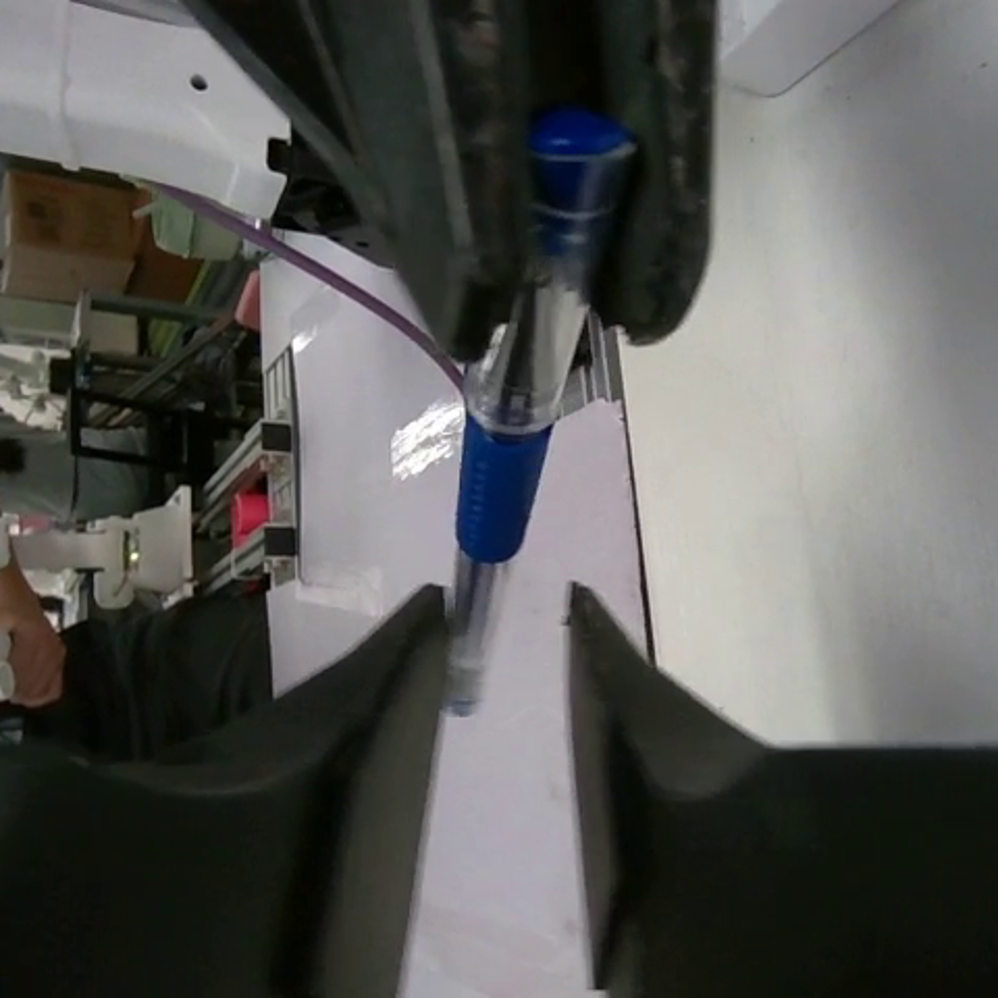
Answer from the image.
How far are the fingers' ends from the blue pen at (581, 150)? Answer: roughly 95 mm
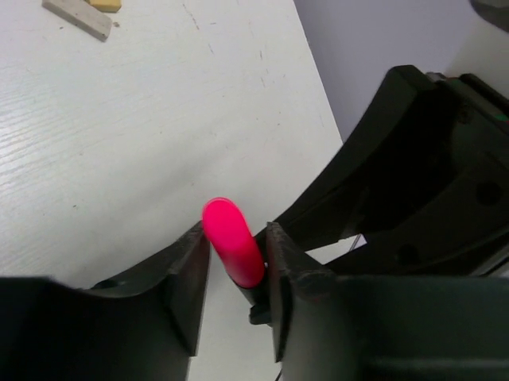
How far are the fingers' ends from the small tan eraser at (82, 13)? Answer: roughly 265 mm
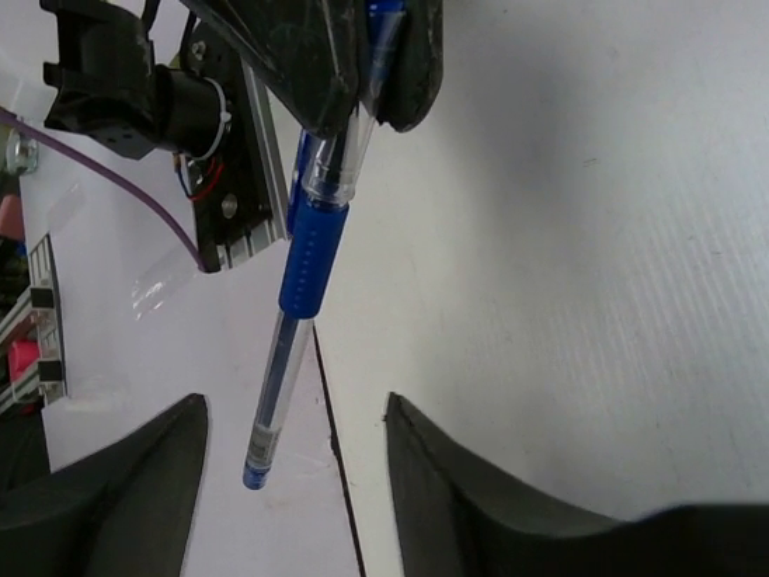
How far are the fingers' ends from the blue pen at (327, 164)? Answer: roughly 72 mm
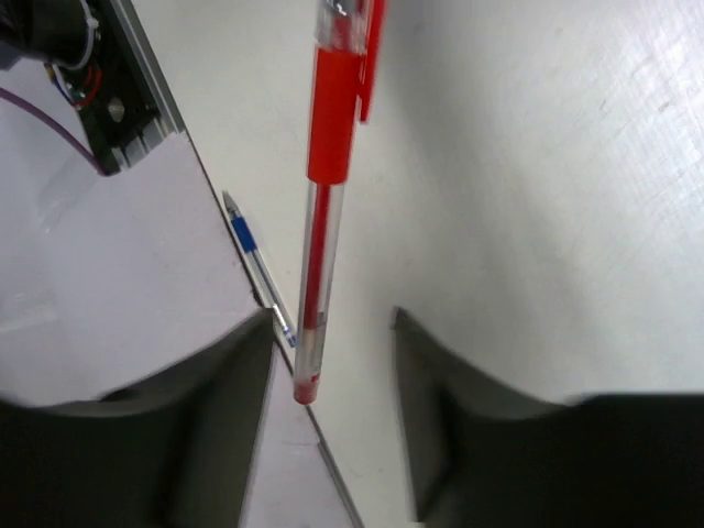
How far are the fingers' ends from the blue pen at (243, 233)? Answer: roughly 219 mm
